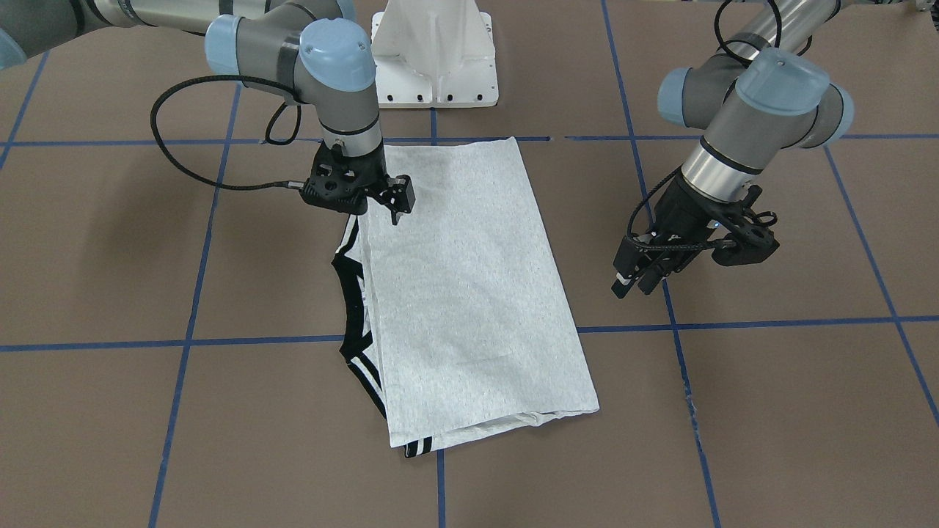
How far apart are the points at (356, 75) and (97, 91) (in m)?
0.793
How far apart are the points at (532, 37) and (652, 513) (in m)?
0.966
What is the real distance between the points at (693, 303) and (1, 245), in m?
1.191
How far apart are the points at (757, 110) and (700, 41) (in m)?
0.764
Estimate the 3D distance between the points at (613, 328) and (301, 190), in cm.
54.0
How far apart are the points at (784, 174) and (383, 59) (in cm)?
84.6
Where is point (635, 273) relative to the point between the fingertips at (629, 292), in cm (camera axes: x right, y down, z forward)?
-1.0, -2.6, -5.5
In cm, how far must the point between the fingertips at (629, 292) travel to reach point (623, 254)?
9.4
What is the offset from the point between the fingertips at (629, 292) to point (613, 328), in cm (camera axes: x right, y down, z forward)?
1.8, 6.9, 14.6
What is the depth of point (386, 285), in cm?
85.5
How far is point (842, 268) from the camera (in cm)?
92.0
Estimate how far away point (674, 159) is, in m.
1.009
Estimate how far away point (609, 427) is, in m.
0.784
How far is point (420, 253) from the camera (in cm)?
88.6
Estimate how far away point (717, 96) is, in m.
0.632
